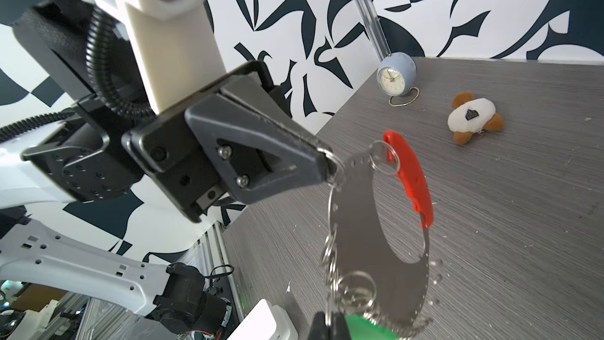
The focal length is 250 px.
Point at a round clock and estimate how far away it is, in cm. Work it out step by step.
Location: (396, 69)
Edges: (377, 81), (415, 77)
Size in the image = √((415 − 377)² + (81 − 77)²) = 38 px
Real size ≈ 8.8 cm
Depth = focal length × real size / size in the image = 250 × 8.8 / 38 = 57.9 cm
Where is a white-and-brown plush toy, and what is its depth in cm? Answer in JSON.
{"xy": [474, 116], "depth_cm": 43.5}
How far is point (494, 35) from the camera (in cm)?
54.0
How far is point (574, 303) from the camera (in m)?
0.26
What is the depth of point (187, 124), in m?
0.14
